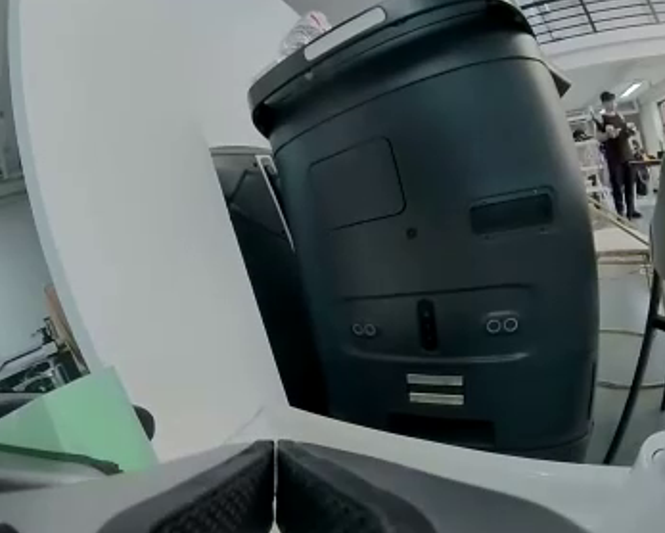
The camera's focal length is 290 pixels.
[request] Estimate the camera's range to the dark cabinet at pixel (428, 227). I need it in cm.
[reply] 43.5
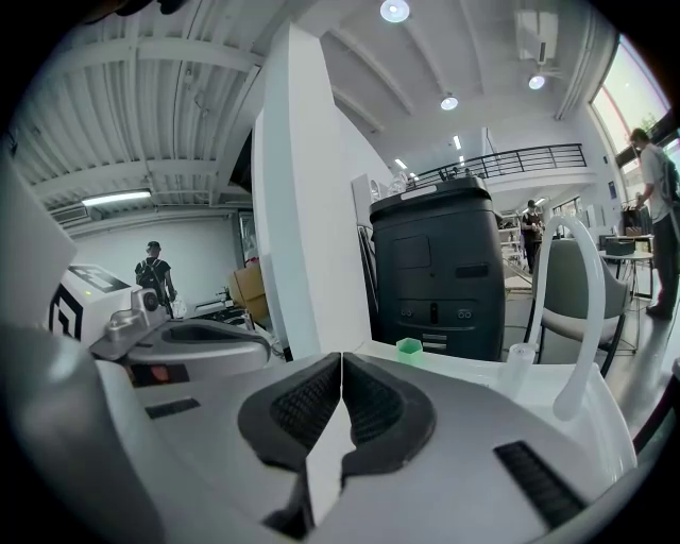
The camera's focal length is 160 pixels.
[request] Estimate the camera's range to the surface at (243, 257). I need it in cm.
[reply] 191.1
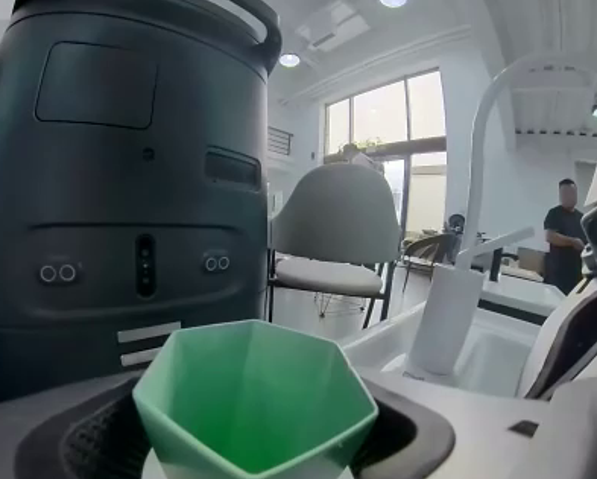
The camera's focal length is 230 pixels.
[request] Estimate the camera's range to the surface at (125, 84). I need it in cm.
[reply] 21.7
